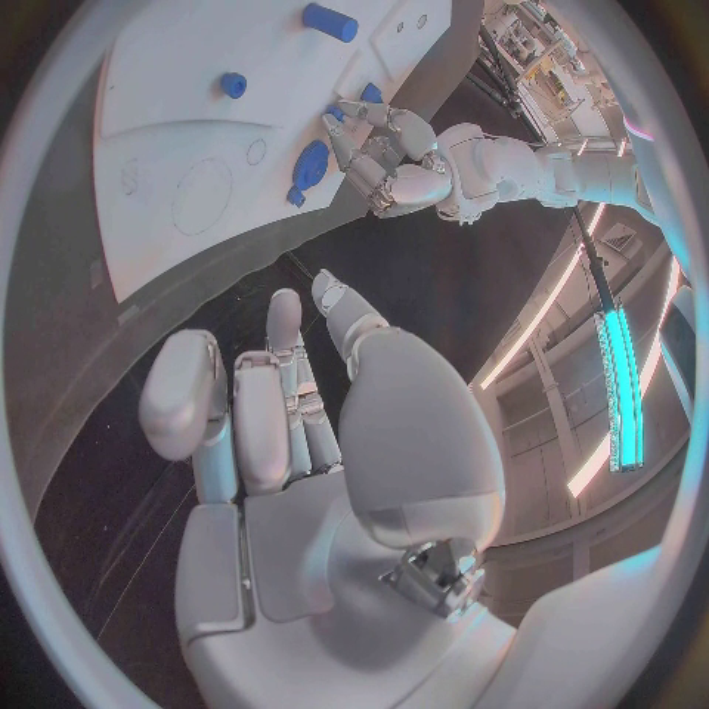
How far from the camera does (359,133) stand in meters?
0.29
